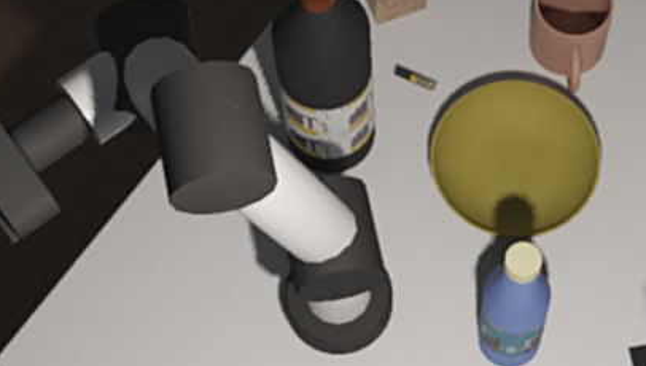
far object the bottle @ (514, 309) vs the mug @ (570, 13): the mug
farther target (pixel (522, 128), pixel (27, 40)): pixel (27, 40)
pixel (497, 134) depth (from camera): 1.7m
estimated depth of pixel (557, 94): 1.7m
